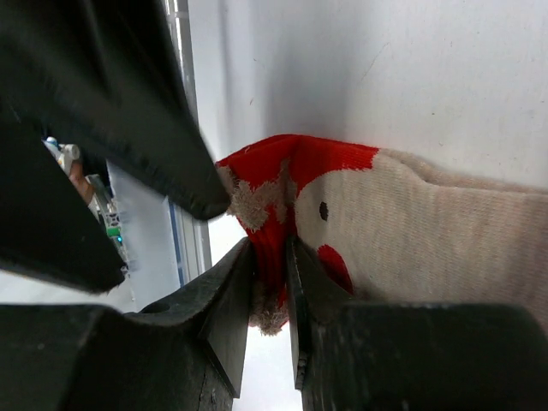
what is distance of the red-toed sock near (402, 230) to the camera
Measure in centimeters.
around 9.6 centimeters
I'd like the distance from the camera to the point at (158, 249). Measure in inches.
around 16.7 inches
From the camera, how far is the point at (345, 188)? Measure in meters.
around 0.113 meters
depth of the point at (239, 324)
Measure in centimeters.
around 12.0 centimeters
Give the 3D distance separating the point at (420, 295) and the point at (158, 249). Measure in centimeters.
around 38.3 centimeters
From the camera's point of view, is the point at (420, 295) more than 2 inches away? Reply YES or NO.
YES
